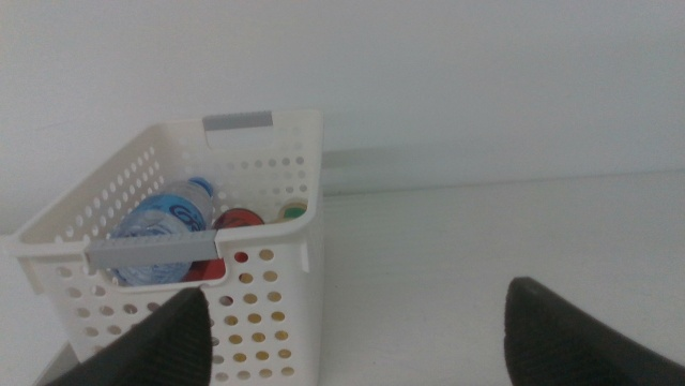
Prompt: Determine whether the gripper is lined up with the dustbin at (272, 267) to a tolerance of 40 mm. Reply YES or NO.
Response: NO

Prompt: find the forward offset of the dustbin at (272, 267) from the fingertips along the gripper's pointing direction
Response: 139 mm or so.

